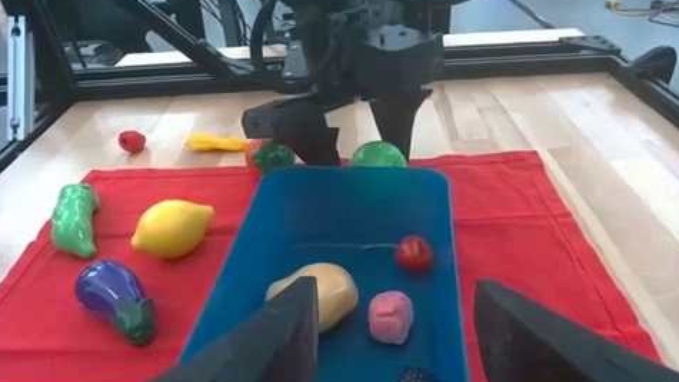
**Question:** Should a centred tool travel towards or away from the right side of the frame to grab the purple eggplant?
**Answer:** away from

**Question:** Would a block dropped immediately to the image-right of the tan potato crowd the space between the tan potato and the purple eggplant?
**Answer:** no

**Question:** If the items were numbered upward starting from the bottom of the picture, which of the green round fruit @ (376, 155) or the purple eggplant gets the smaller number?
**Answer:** the purple eggplant

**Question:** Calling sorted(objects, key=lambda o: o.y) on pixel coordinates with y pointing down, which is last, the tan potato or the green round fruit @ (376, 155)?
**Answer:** the tan potato

